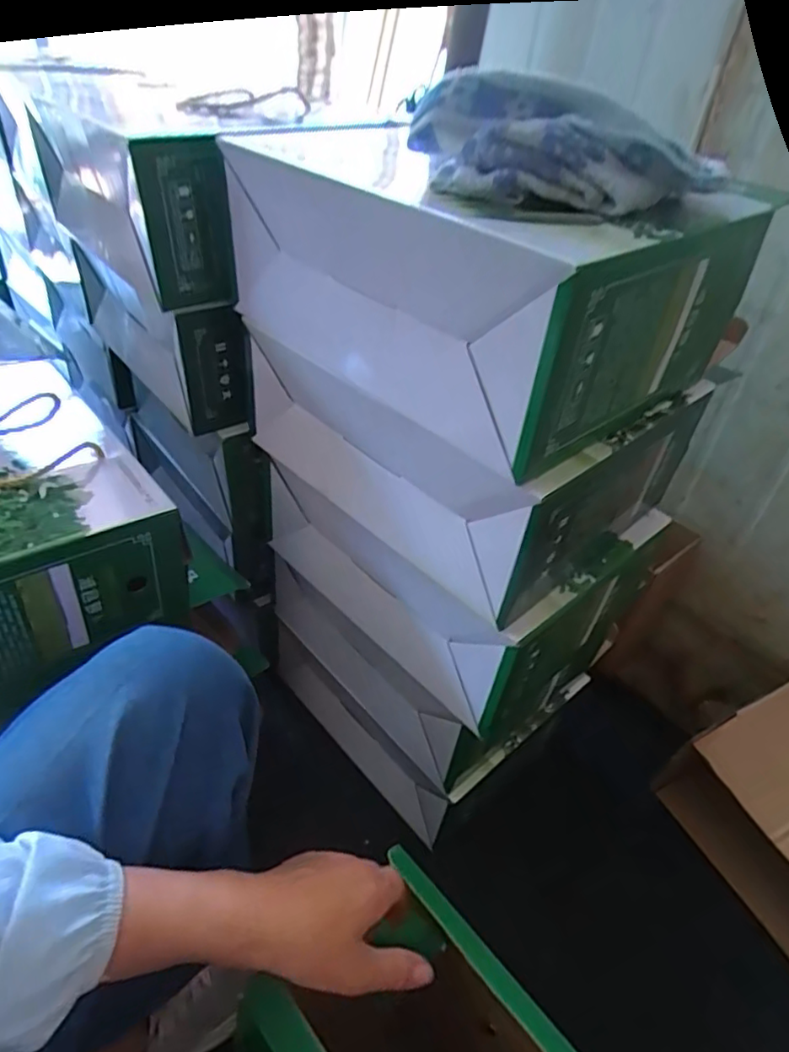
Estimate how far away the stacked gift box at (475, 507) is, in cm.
60.1
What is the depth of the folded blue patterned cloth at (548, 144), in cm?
40.5
